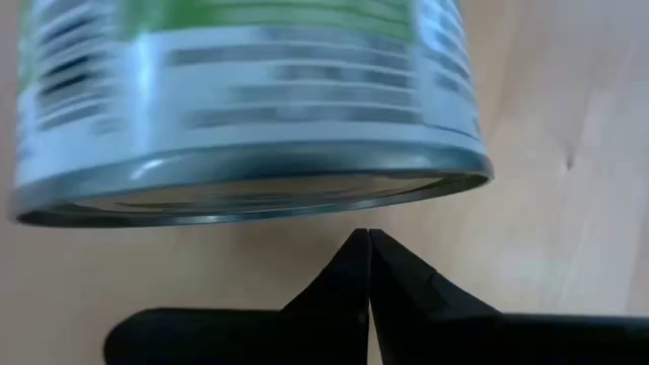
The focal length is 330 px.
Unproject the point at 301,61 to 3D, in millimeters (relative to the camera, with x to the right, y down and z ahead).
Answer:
(-4, -19, 49)

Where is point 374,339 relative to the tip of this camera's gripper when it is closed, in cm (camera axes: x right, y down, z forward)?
(0.7, 3.5, 0.6)

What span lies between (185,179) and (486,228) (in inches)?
4.79

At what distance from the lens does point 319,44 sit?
0.050 meters

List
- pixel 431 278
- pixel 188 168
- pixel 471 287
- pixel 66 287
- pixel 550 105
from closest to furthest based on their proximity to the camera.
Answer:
pixel 188 168 → pixel 431 278 → pixel 66 287 → pixel 471 287 → pixel 550 105

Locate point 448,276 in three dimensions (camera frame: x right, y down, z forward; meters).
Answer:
(0.046, 0.035, 0.125)

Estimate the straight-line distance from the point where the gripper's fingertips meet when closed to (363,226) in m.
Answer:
0.010

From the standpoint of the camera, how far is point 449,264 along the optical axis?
12.6cm

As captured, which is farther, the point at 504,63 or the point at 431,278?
the point at 504,63

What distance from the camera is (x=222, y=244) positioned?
0.100 m

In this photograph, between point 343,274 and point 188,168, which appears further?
point 343,274

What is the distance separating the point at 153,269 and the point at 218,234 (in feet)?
0.065

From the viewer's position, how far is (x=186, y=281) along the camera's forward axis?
0.305 ft

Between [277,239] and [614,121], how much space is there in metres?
0.172

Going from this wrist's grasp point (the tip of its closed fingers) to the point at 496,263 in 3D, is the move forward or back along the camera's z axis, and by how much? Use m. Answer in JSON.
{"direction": "forward", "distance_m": 0.022}

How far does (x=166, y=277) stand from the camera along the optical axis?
92 millimetres

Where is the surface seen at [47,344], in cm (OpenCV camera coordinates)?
(-7.7, 4.3, 8.9)

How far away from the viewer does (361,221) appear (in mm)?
117

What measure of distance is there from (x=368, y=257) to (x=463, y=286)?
63mm

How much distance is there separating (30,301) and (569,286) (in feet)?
0.635

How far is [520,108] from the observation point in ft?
0.471

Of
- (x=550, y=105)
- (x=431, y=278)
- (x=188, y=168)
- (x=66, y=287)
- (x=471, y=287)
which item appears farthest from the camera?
(x=550, y=105)

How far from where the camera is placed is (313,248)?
0.112 meters

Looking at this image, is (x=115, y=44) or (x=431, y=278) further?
(x=431, y=278)

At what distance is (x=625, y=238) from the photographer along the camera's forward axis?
0.502 feet

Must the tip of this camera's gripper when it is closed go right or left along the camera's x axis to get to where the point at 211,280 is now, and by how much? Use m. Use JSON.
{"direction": "left", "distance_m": 0.044}

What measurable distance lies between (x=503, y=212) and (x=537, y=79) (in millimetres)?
65
